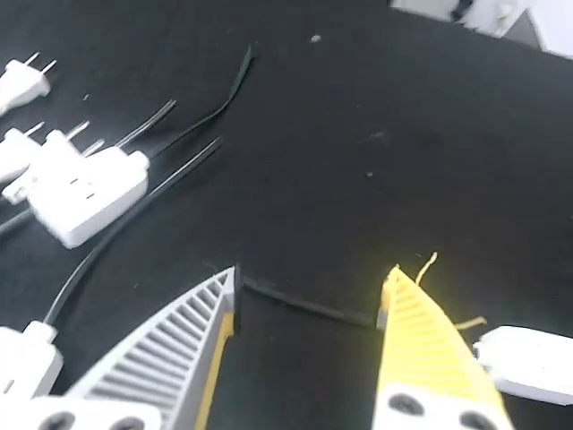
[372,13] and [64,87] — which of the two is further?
[372,13]

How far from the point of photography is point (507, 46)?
0.383 m

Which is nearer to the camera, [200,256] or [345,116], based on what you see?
[200,256]

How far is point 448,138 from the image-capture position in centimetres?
30.1

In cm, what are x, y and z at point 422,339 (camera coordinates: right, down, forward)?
(3.5, 3.1, 9.8)

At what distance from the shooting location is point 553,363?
0.200 meters

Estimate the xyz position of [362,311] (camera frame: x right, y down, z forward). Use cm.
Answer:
(4.6, 5.4, 21.6)

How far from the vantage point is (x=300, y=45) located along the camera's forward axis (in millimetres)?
326

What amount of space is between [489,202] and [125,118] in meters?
0.243

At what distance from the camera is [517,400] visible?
0.207 m

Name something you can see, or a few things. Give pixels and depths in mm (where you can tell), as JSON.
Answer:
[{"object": "white socket block", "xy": [85, 192], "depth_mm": 196}, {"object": "thin black cable", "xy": [304, 307]}]

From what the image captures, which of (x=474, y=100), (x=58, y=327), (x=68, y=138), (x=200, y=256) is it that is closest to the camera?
(x=58, y=327)

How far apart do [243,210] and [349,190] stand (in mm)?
70

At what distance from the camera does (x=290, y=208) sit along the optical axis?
0.793ft

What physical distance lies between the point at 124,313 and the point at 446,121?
260 millimetres

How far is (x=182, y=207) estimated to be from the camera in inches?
8.98

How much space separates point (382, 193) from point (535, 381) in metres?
0.127

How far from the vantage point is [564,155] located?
0.317 metres
